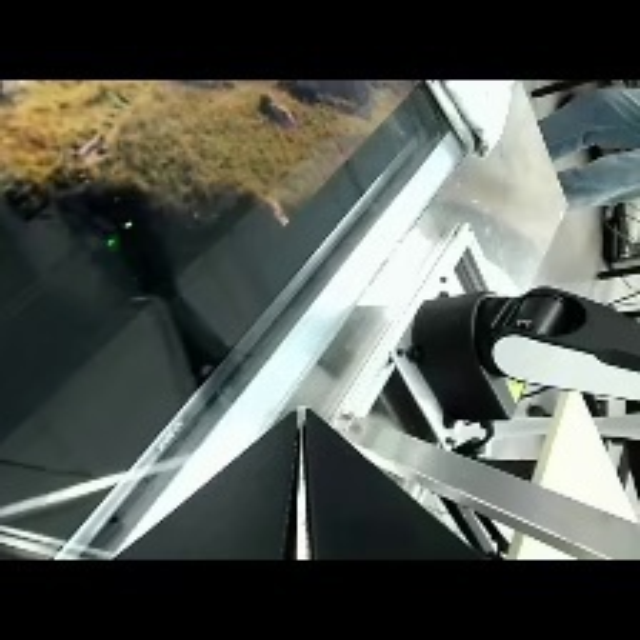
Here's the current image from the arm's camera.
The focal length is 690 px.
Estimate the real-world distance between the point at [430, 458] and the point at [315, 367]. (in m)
approximately 0.146 metres
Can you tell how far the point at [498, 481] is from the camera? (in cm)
approximately 49.8 centimetres
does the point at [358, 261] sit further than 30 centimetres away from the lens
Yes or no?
yes
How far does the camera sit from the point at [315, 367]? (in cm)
approximately 63.1 centimetres
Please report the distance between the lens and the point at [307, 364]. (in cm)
approximately 62.1 centimetres
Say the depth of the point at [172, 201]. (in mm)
approximately 526 millimetres
